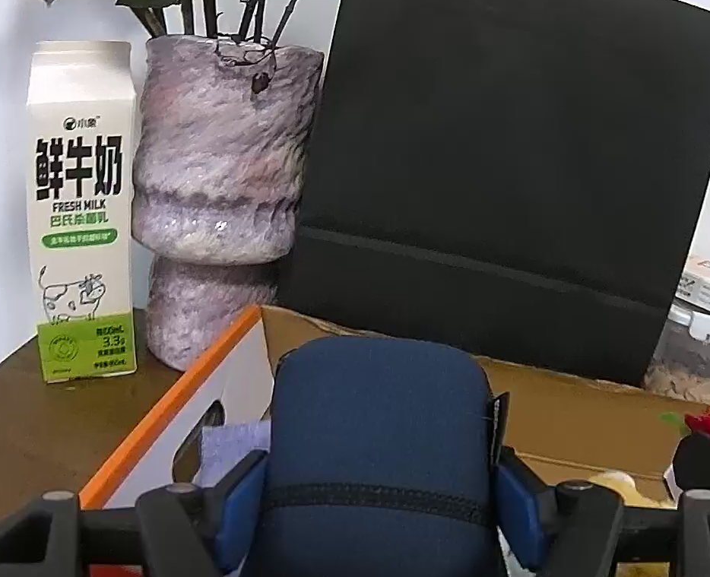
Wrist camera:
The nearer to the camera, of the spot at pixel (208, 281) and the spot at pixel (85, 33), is the spot at pixel (208, 281).
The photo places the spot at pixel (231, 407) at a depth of 324 millimetres.
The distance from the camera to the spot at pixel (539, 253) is 347 millimetres.
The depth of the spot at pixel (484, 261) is 356 millimetres.
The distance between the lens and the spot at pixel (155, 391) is 385 millimetres.
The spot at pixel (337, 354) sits 166 millimetres from the camera.
